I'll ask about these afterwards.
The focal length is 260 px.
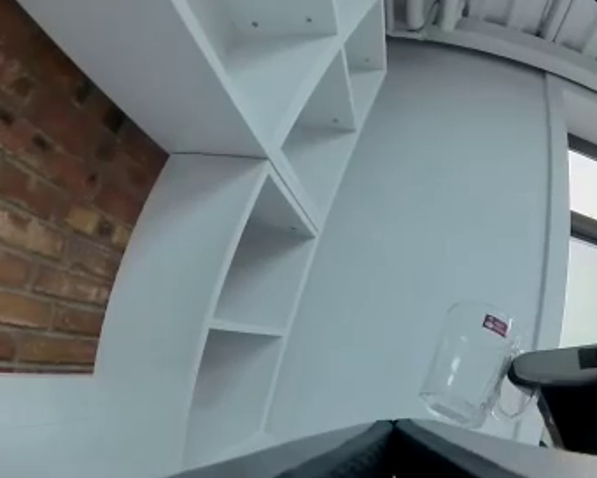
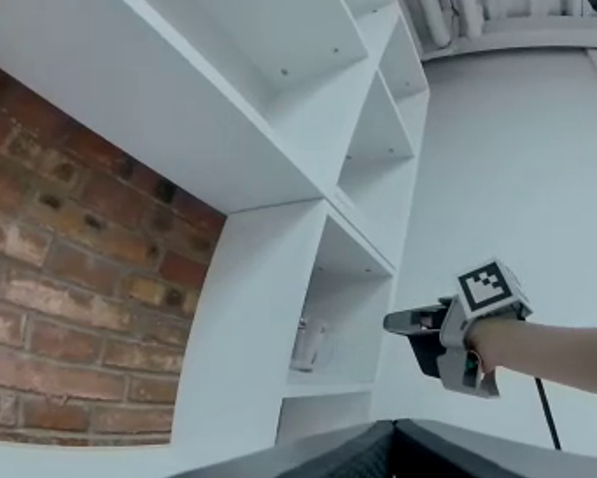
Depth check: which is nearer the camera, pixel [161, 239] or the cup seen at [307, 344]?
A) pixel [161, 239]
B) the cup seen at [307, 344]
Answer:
A
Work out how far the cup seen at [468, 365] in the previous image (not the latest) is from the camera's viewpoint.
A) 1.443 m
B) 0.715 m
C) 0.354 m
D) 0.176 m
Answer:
D
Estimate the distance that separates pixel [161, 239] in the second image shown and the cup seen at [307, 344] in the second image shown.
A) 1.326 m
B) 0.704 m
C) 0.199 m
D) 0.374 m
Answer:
D
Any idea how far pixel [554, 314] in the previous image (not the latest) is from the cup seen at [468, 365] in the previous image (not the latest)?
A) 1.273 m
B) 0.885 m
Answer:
B
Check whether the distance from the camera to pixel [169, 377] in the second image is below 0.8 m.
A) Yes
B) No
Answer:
A
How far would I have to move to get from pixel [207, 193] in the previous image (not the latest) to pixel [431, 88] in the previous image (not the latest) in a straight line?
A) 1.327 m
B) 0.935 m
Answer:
A
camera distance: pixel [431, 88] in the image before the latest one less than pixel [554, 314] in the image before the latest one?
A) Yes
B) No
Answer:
B
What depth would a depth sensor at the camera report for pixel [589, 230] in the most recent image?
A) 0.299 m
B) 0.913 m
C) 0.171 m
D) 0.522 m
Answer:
D
